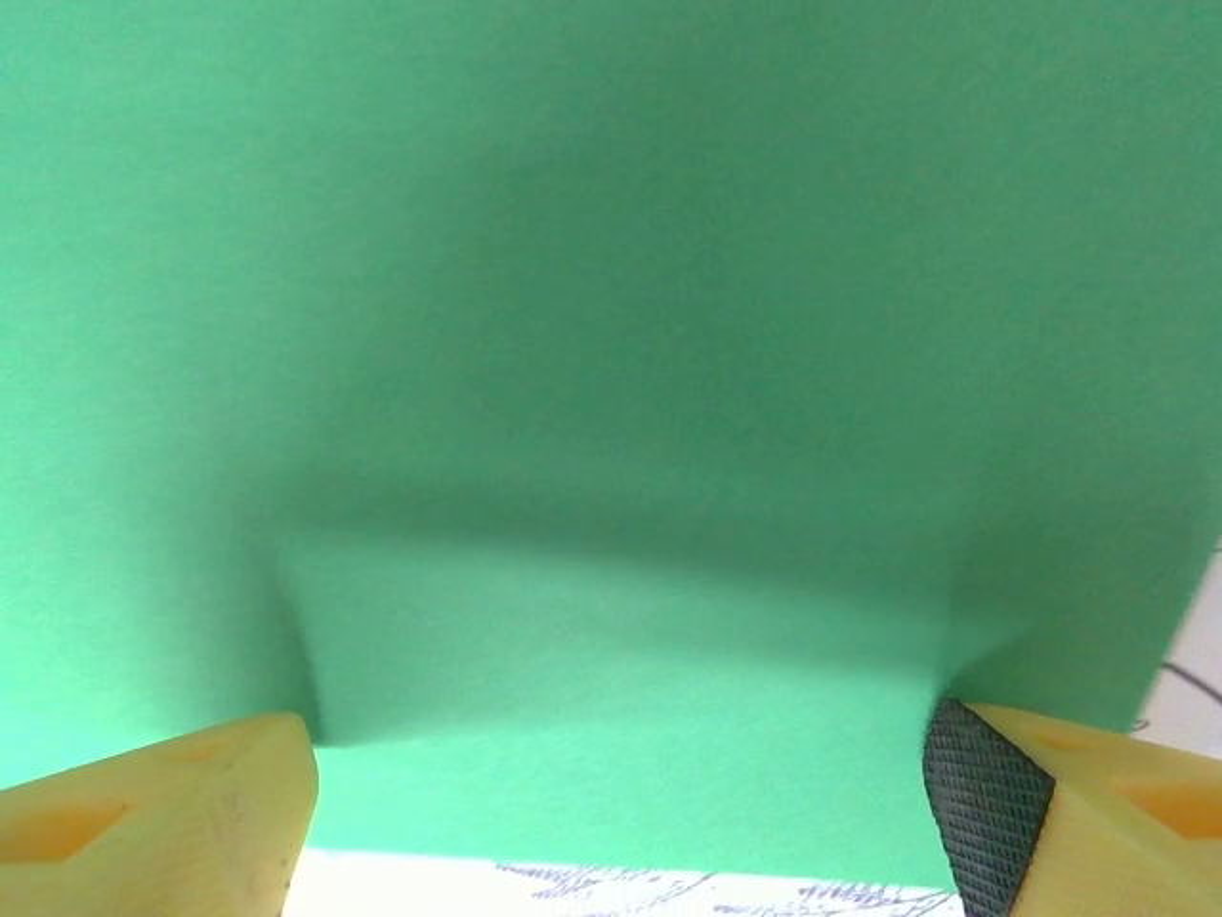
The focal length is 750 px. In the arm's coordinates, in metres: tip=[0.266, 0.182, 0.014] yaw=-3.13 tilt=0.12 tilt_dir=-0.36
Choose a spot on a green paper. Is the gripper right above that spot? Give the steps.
Green paper: pixel (579, 400)
Spot straight below the gripper: (628, 723)
Error right in the picture ≈ -0.004 m
Error up in the picture ≈ 0.044 m
Picture right, in the arm's axes = (cos(yaw), sin(yaw)) = (cos(-3.13), sin(-3.13)) = (-1.000, -0.012)
Picture up, in the arm's axes = (-sin(yaw), cos(yaw)) = (0.012, -1.000)
Move = error right × picture right + error up × picture up = -0.004 × (-1.000, -0.012) + 0.044 × (0.012, -1.000) = (0.005, -0.044) m
Goal = tip + move = (0.266, 0.182) + (0.005, -0.044) = (0.271, 0.138) m
Length of the move = √(0.005² + (-0.044)²) = 0.044 m
Lined up (within 0.02 m)? 0.044 ≥ 0.02, so no
